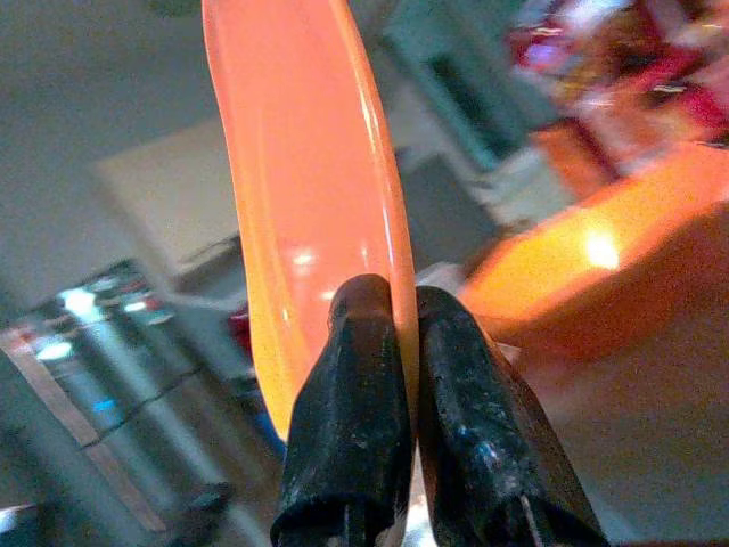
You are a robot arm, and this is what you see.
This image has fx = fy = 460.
Prompt: What's the z-distance of the spot at (437, 410) from the camera?
Response: 6.2 cm

Prompt: How far back from the lens is the spot at (267, 368)?
Response: 21.4 cm

Prompt: Is distance camera to the spot at (469, 337) smaller than 3 cm? Reply YES or NO.
Response: NO

Prompt: is the spot at (257, 107) further away than 40 cm from cam
Reply YES or NO.
Response: NO

Prompt: Out of the spot at (252, 286) and the spot at (335, 304), which is closer in?
Response: the spot at (335, 304)

Prompt: dist the spot at (335, 304) to the spot at (513, 393)?
Response: 3.3 cm

Prompt: Distance between the spot at (469, 337) and the spot at (437, 410) please
Response: 1.3 cm

Prompt: What's the camera depth reading for the spot at (513, 393)?
Response: 6.3 cm

